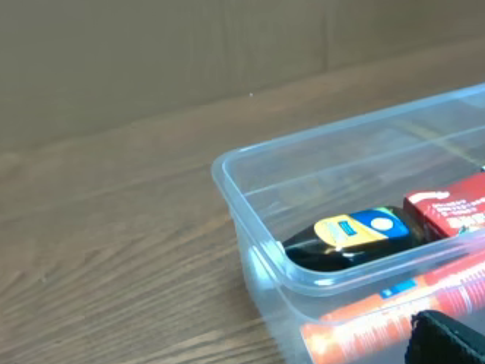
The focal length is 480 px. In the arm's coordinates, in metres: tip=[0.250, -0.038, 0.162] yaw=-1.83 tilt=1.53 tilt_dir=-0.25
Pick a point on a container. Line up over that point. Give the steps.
Container: pixel (342, 167)
Spot straight below the gripper: below the picture
Gap right in the picture ~ 0.099 m
Gap up in the picture ~ 0.222 m
Picture right, in the arm's axes = (cos(yaw), sin(yaw)) = (cos(-1.83), sin(-1.83)) = (-0.256, -0.967)
Picture up, in the arm's axes = (-sin(yaw), cos(yaw)) = (0.967, -0.256)
Move = gap right * picture right + gap up * picture up = 0.099 * (-0.256, -0.967) + 0.222 * (0.967, -0.256) = (0.189, -0.153) m
New position = tip + move = (0.250, -0.038) + (0.189, -0.153) = (0.439, -0.191) m
Length of the move = sqrt(0.189**2 + (-0.153)**2) = 0.243 m
Lined up already (within 0.02 m)? 0.243 >= 0.02, so no
